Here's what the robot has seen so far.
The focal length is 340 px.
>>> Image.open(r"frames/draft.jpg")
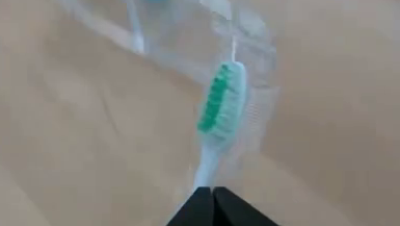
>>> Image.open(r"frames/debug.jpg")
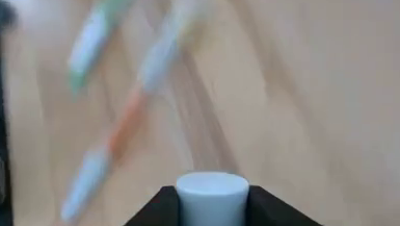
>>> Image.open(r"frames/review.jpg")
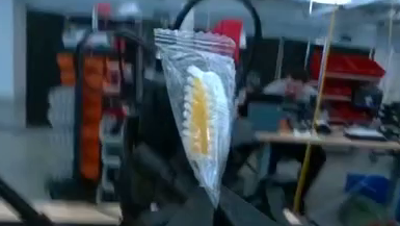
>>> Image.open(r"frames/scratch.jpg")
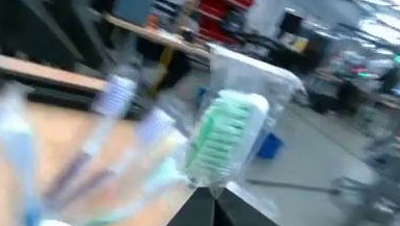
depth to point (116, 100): 25.1 centimetres
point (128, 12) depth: 211.6 centimetres
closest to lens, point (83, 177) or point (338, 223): Point (83, 177)
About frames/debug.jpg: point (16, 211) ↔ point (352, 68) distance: 26.1 centimetres
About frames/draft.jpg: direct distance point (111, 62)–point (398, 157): 16.1 centimetres
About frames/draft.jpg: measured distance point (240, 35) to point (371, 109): 8.4 centimetres
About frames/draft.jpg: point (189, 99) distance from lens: 18.7 centimetres
